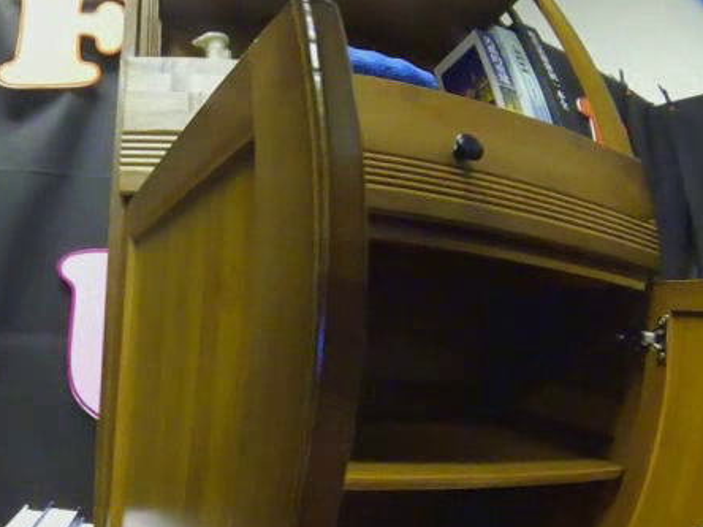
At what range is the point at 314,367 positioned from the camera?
0.370 feet

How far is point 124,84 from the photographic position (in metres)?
0.35

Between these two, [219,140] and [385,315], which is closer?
[219,140]

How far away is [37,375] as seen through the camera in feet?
1.91

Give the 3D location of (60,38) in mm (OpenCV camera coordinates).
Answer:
(-397, -444, 660)

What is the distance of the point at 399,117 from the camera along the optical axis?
0.42 metres

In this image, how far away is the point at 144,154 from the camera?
1.098 feet

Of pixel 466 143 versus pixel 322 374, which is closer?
pixel 322 374

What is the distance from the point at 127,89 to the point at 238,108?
0.23 meters

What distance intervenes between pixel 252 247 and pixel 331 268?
0.132ft

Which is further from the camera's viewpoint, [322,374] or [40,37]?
[40,37]

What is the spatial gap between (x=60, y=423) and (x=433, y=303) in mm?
573

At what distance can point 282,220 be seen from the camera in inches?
5.32

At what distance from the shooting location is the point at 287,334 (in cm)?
12.5

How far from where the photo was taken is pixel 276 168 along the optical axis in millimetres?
141

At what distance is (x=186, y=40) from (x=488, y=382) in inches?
29.66

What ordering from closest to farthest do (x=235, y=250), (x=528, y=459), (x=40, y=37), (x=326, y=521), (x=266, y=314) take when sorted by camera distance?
(x=326, y=521)
(x=266, y=314)
(x=235, y=250)
(x=528, y=459)
(x=40, y=37)

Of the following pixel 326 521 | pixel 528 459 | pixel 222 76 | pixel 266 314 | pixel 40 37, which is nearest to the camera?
pixel 326 521

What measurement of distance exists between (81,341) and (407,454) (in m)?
0.47

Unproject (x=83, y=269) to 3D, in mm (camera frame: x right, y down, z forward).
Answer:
(-364, 1, 626)

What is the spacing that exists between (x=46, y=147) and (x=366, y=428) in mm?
620

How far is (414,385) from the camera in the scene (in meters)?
0.71

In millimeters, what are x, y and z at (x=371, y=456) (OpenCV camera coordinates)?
(28, 192, 438)
